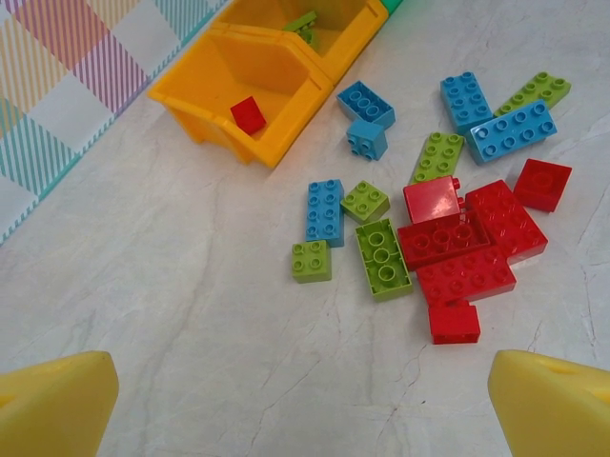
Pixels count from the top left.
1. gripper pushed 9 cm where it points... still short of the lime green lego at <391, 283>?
Yes.
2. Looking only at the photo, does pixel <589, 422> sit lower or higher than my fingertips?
Lower.
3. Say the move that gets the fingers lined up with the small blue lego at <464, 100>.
15.7 cm right, 2.8 cm up.
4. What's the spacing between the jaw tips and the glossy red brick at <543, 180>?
28.2 cm.
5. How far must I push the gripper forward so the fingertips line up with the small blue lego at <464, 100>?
30.3 cm.
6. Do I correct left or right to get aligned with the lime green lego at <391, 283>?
Right.
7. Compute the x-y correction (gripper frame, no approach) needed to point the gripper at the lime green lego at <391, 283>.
7.2 cm right, 9.6 cm down.
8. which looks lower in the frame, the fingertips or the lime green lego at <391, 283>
The fingertips.
